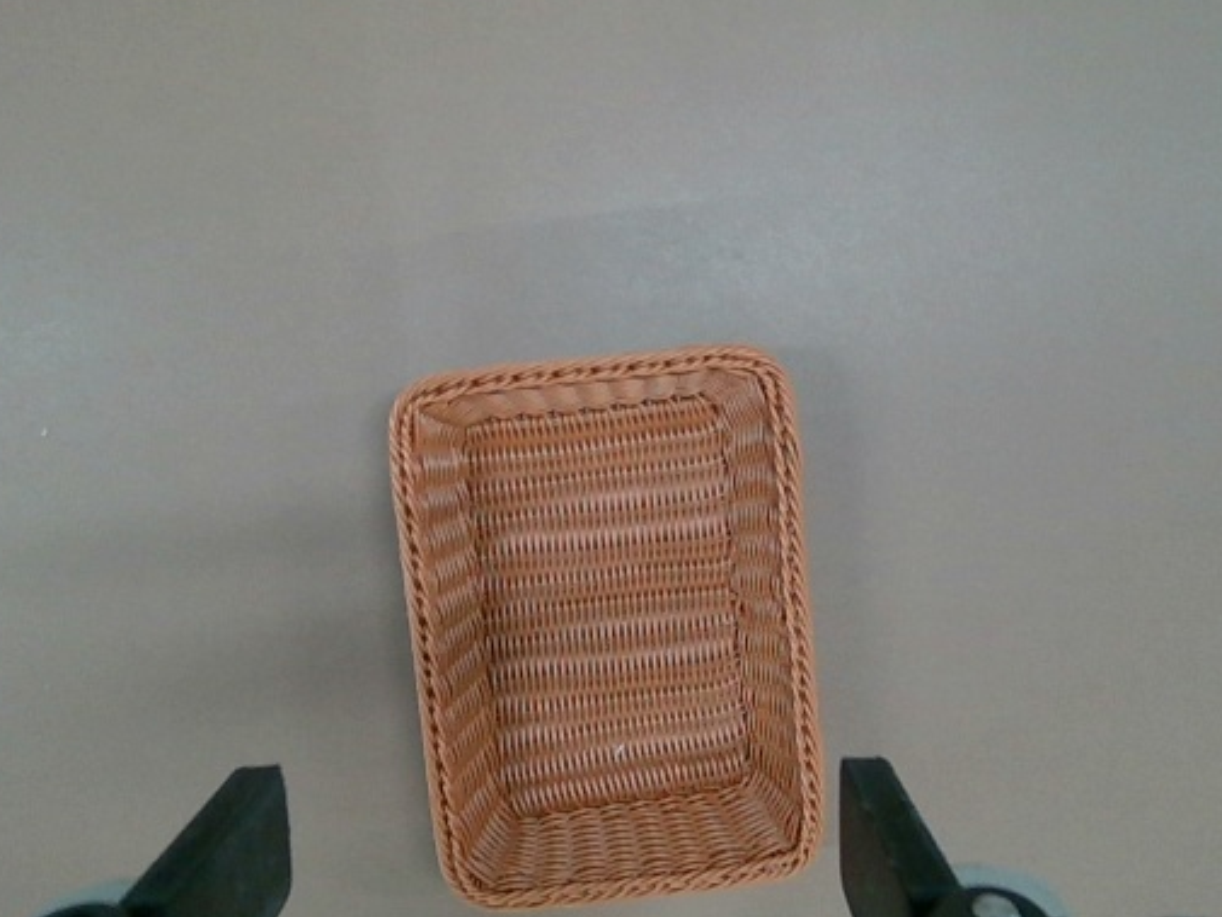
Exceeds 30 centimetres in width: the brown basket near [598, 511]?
No
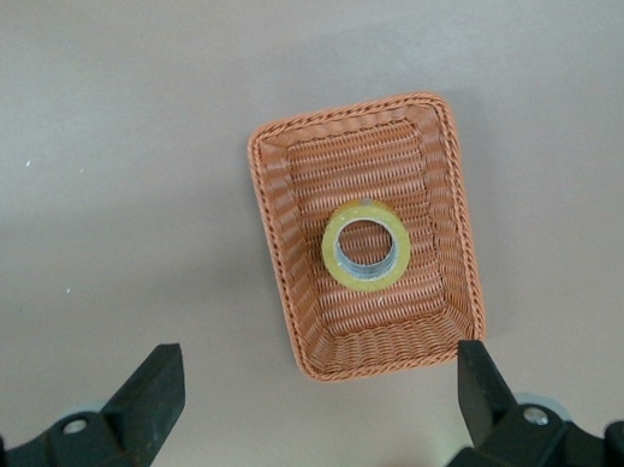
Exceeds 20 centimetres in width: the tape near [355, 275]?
No
